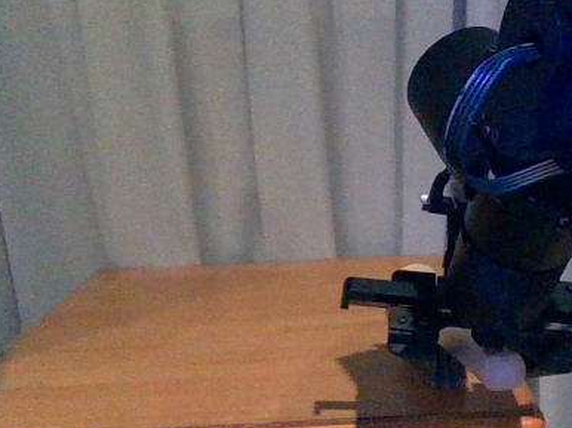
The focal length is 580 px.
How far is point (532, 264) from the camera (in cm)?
28.0
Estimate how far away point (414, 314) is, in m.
0.332
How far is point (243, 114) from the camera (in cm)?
74.8
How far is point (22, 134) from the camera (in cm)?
61.7
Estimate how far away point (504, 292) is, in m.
0.297
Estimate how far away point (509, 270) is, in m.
0.280
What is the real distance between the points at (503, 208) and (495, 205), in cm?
0.4
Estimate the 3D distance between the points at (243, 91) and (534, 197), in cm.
57.9
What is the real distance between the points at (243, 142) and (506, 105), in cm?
61.2
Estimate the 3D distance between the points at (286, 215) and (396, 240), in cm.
16.1
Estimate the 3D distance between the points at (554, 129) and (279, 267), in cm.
66.1
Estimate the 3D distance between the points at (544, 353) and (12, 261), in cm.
71.0
